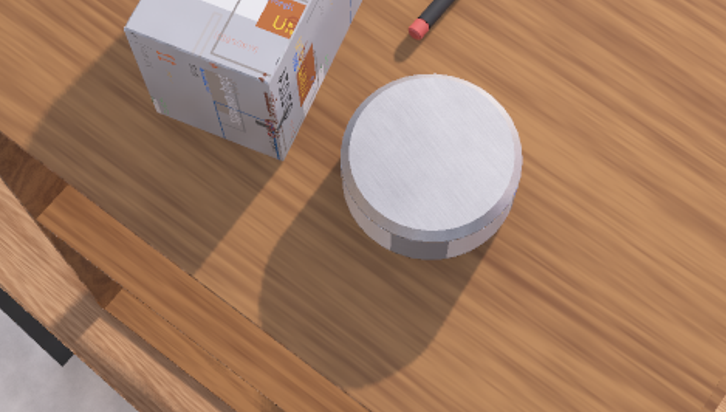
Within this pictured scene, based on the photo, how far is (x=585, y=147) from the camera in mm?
606

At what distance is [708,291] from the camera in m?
0.579

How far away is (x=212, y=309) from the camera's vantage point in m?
0.809

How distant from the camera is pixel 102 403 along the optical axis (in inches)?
69.12

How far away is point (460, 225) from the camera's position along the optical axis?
1.823ft

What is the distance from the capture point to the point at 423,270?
58.5cm

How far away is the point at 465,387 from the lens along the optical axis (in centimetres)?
56.6

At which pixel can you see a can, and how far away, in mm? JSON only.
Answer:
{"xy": [431, 166], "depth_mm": 566}
